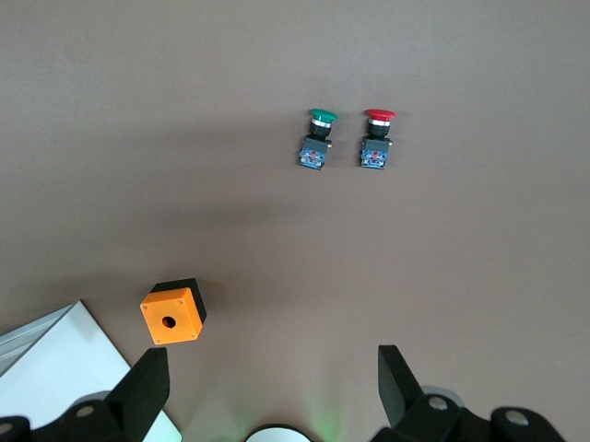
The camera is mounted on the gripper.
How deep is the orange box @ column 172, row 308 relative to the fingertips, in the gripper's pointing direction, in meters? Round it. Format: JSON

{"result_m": 0.38}

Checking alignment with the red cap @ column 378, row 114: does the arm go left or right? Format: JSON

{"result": "right"}

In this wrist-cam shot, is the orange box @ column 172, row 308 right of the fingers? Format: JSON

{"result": false}

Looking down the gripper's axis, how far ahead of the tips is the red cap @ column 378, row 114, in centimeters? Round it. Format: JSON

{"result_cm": 33}

